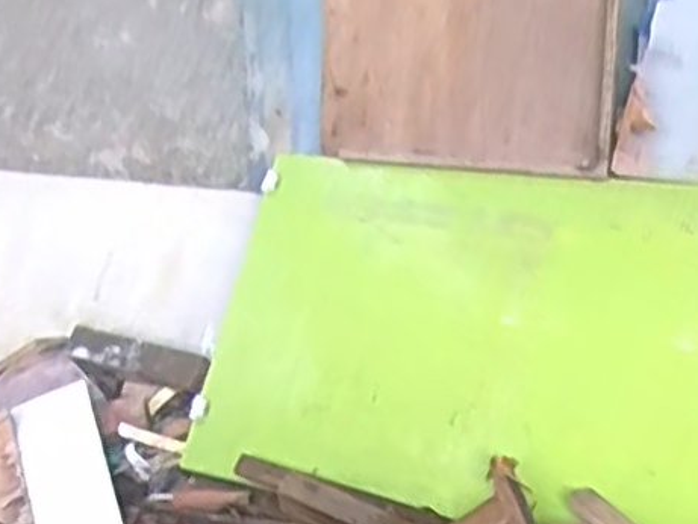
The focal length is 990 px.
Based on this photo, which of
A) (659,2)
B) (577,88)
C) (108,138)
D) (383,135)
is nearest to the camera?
(659,2)

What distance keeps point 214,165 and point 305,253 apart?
39.6 cm

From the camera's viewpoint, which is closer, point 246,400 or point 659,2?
point 659,2

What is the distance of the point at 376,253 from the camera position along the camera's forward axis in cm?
167.6

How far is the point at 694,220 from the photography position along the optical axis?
1.448 m

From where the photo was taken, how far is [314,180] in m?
1.744

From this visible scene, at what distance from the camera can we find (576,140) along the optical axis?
1561 millimetres

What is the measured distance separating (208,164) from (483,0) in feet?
2.279

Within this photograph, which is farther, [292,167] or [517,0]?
[292,167]

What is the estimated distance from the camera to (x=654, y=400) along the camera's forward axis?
1.400m

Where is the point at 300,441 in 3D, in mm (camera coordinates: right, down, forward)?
(-77, 286, 1582)

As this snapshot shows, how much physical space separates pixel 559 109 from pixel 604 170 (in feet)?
0.409

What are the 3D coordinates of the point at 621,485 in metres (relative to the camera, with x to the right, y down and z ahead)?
(0.380, 0.311, 1.375)

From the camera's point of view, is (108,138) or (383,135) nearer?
(383,135)

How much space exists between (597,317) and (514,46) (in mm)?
465

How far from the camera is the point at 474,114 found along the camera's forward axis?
1.637m

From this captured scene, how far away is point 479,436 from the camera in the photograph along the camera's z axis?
1.435m

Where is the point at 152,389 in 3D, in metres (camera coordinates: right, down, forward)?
(-0.377, 0.245, 1.904)

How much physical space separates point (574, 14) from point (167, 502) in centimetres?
101.1

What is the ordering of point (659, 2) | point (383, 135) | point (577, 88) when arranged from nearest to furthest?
1. point (659, 2)
2. point (577, 88)
3. point (383, 135)

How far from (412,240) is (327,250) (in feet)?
0.495

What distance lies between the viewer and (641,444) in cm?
138.6

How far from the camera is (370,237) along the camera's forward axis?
168.5cm
